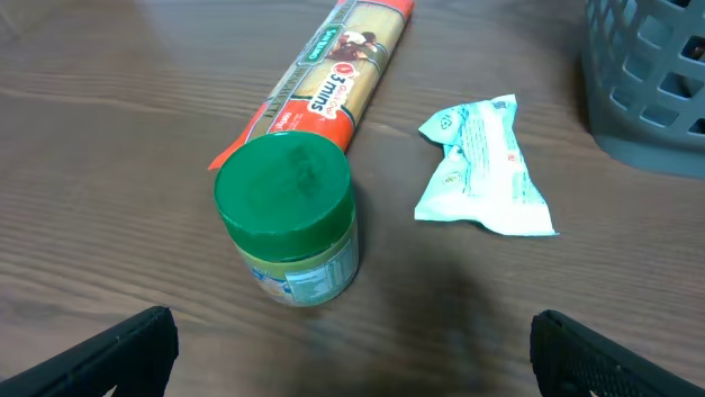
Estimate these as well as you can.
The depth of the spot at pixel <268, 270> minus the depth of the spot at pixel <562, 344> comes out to 98 mm.
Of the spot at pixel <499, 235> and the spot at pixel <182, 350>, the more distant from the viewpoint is the spot at pixel <499, 235>.
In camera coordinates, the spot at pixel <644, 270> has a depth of 221 mm.
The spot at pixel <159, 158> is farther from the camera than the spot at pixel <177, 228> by 48 mm.
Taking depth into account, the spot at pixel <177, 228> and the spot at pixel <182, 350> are 89 mm apart.
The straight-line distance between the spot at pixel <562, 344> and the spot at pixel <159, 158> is 318 mm.
